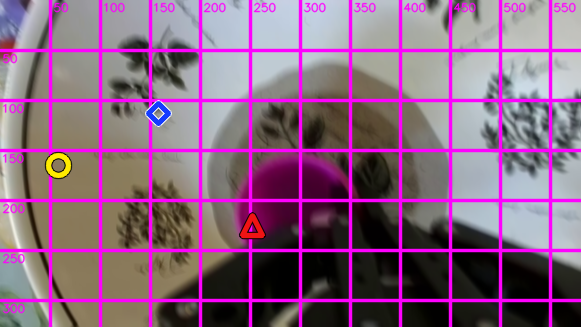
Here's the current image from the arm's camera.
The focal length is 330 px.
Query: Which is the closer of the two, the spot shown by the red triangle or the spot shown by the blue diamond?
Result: the spot shown by the red triangle
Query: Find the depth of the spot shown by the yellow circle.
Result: about 19.2 centimetres
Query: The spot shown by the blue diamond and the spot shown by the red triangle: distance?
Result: about 9.7 centimetres
